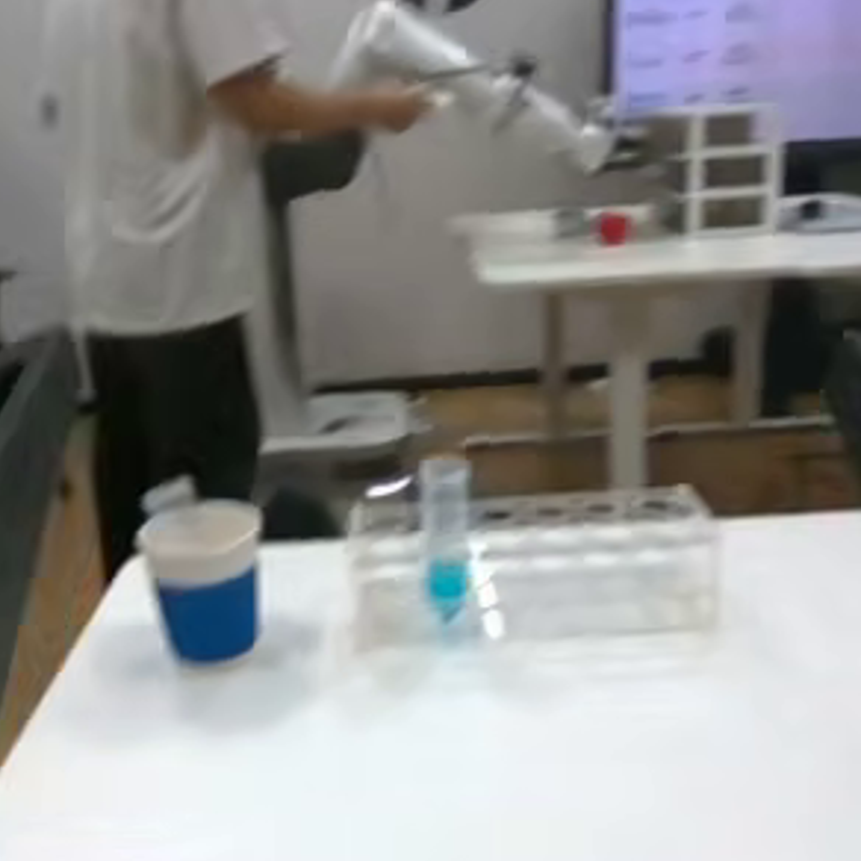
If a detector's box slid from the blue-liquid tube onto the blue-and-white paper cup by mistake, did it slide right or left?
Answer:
Left.
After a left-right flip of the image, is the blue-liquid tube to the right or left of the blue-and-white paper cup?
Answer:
Left.
